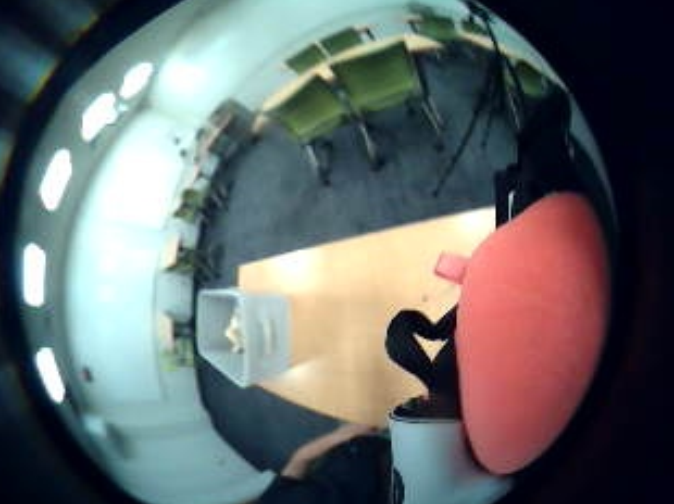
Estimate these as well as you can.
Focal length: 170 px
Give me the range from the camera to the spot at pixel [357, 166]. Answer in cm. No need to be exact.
It's about 124 cm away.
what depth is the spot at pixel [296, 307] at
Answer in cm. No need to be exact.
Close to 44 cm.
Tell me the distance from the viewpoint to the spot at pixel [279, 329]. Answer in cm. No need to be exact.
It's 41 cm away.
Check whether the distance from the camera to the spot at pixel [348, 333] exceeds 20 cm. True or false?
True.
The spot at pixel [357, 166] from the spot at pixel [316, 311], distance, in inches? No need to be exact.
That's roughly 46 in.
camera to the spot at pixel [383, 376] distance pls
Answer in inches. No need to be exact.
Approximately 13 in.
